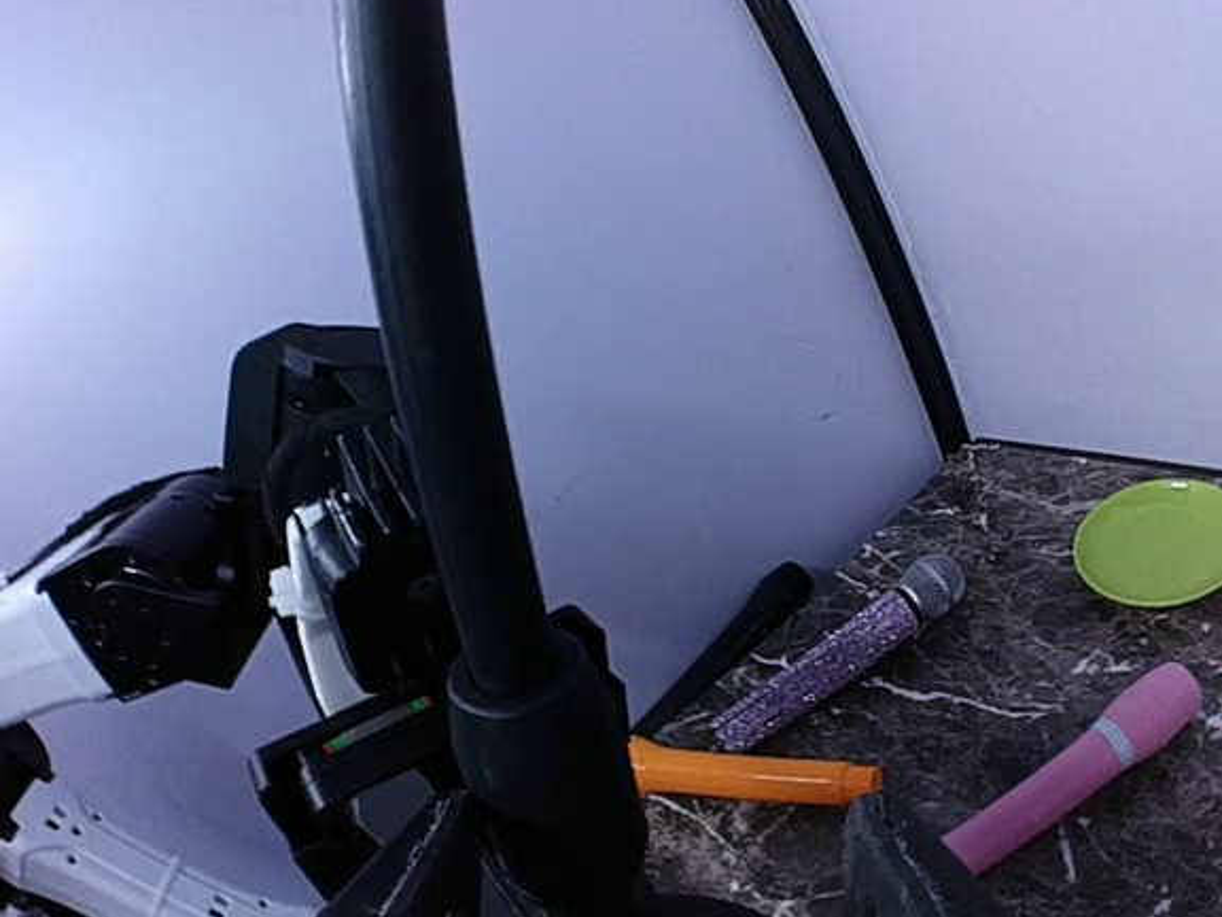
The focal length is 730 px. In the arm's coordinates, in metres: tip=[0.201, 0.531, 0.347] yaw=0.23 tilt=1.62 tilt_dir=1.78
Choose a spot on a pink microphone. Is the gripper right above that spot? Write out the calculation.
Pink microphone: pixel (1157, 703)
Spot straight below the gripper: (661, 829)
Error right in the image ≈ 0.185 m
Error up in the image ≈ 0.197 m
Image right, in the arm's axes = (cos(yaw), sin(yaw)) = (cos(0.23), sin(0.23)) = (0.974, 0.228)
Image up, in the arm's axes = (-sin(yaw), cos(yaw)) = (-0.228, 0.974)
Move = error right × image right + error up × image up = 0.185 × (0.974, 0.228) + 0.197 × (-0.228, 0.974) = (0.135, 0.234) m
Target = tip + move = (0.201, 0.531) + (0.135, 0.234) = (0.336, 0.765) m
Length of the move = √(0.135² + 0.234²) = 0.270 m
Lined up (within 0.02 m)? 0.270 ≥ 0.02, so no
